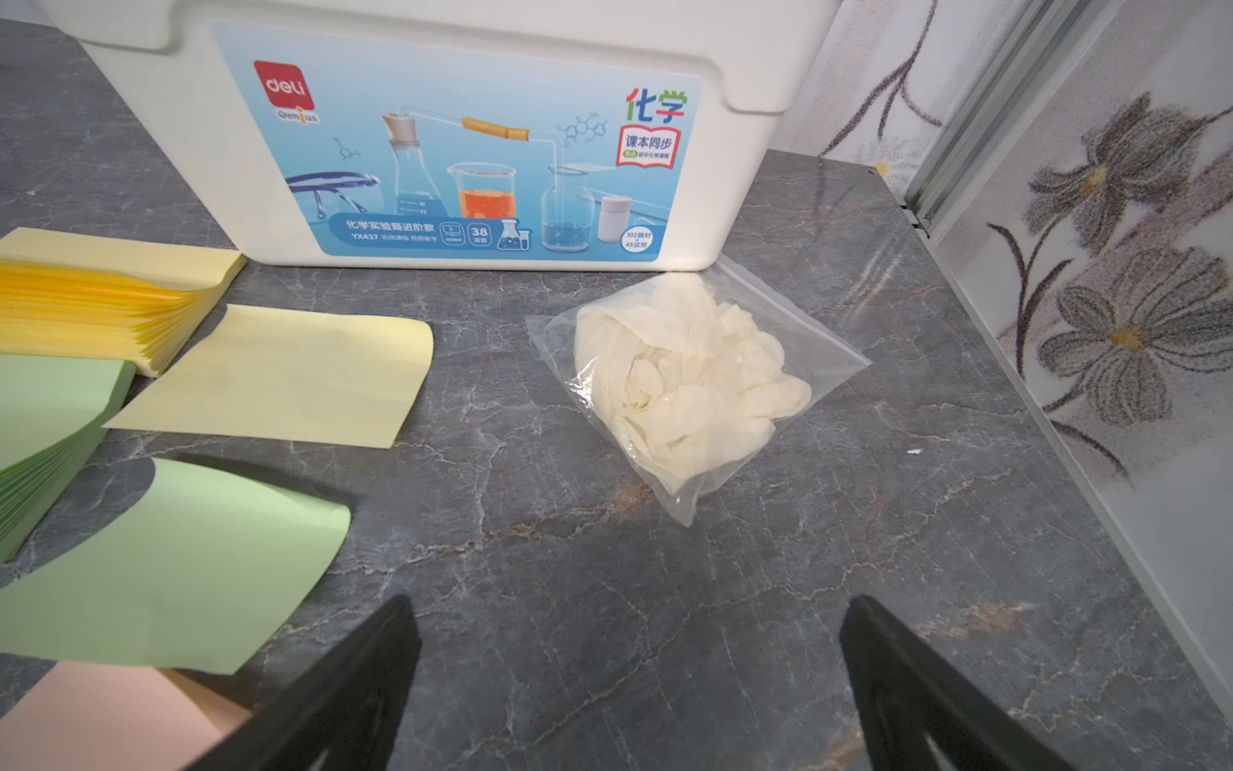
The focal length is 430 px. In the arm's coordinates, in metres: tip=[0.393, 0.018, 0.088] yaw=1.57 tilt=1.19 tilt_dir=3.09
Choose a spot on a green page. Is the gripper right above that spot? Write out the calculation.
Green page: pixel (190, 579)
Spot straight below the gripper: (601, 684)
Gap right in the picture ≈ -0.147 m
Gap up in the picture ≈ 0.025 m
Picture right, in the arm's axes = (cos(yaw), sin(yaw)) = (cos(1.57), sin(1.57)) = (0.001, 1.000)
Picture up, in the arm's axes = (-sin(yaw), cos(yaw)) = (-1.000, 0.001)
Move = gap right · picture right + gap up · picture up = -0.147 · (0.001, 1.000) + 0.025 · (-1.000, 0.001) = (-0.025, -0.147) m
New position = tip + move = (0.393, 0.018) + (-0.025, -0.147) = (0.368, -0.129) m
Distance to move = √((-0.025)² + (-0.147)²) = 0.149 m
Lined up (within 0.02 m)? 0.149 ≥ 0.02, so no
